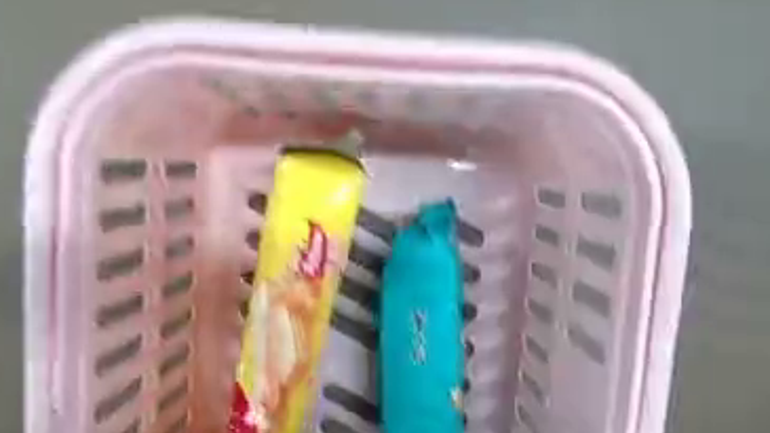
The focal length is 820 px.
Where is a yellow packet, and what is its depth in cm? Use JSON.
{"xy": [317, 182], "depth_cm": 29.7}
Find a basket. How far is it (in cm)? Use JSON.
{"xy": [157, 136], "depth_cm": 30.6}
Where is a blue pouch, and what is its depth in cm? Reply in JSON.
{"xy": [420, 284], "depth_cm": 34.9}
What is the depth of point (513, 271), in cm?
39.4
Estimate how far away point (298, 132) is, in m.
0.378
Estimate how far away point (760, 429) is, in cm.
41.2
